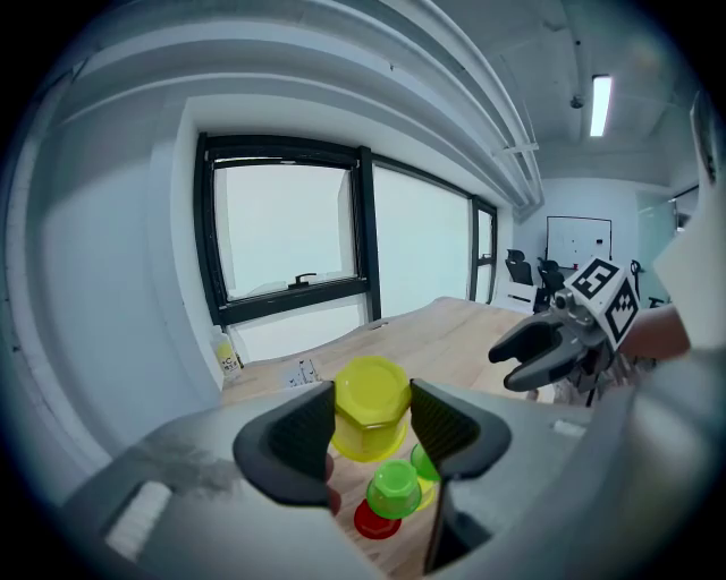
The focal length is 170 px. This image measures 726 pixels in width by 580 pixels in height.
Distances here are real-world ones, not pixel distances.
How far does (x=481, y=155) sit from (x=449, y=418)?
6.670 ft

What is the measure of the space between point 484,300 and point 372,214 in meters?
2.501

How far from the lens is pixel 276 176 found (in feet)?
2.484

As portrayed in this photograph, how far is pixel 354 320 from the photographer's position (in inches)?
45.97

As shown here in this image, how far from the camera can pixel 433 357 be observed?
558 millimetres

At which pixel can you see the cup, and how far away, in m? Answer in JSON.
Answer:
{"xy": [370, 407], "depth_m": 0.086}

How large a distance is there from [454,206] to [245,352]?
2.230 metres

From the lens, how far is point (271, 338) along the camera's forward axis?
87.7 centimetres

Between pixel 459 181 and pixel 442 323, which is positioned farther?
pixel 459 181

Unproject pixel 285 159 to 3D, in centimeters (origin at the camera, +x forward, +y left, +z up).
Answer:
(70.6, 42.3, 70.5)

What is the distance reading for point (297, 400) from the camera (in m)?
0.066

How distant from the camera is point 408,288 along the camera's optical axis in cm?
138.3

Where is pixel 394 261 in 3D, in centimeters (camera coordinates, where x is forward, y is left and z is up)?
(124.6, -20.4, 24.5)

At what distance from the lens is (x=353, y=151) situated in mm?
881

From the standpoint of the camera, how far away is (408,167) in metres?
1.144

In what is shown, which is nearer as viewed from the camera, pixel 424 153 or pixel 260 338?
pixel 260 338

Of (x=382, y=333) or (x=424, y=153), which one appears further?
(x=424, y=153)

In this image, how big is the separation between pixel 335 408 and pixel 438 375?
48.4cm
